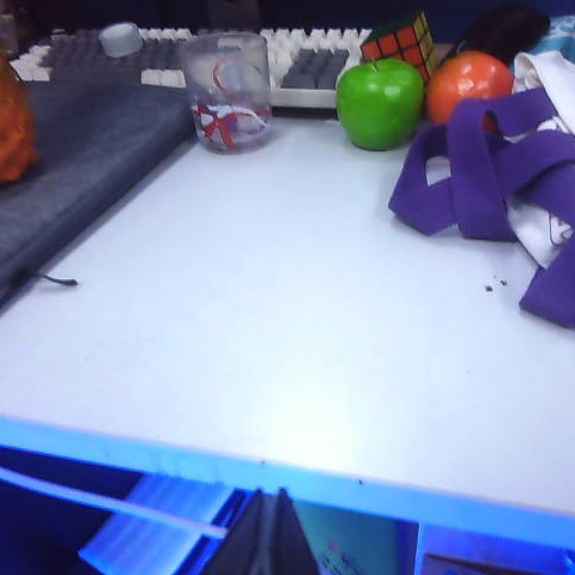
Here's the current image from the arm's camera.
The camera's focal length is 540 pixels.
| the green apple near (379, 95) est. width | 3.0 in |
